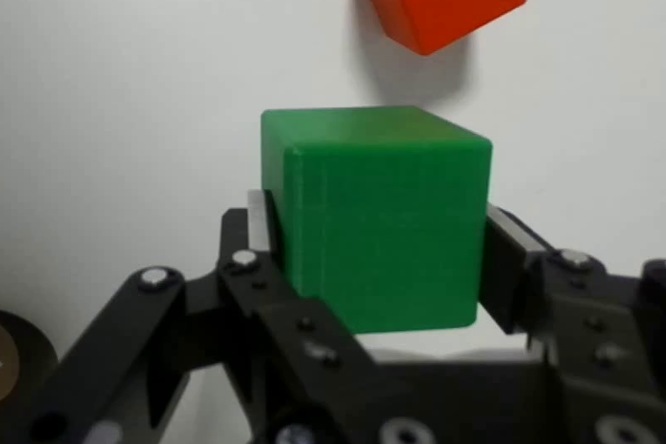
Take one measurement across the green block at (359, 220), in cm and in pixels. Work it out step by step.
Real size ≈ 5.2 cm
Edge pixels: (278, 220), (485, 220)
Size in pixels = 485 − 278 = 207 px
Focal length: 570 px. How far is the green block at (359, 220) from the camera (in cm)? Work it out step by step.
Distance from the camera = focal length × real size ÷ size in pixels = 570 × 5.2 ÷ 207 = 14.3 cm
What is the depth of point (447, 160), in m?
0.14
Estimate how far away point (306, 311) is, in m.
0.10
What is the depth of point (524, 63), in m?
0.31
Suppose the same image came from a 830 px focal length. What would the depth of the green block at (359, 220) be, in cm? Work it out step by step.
Distance from the camera = focal length × real size ÷ size in pixels = 830 × 5.2 ÷ 207 = 20.9 cm
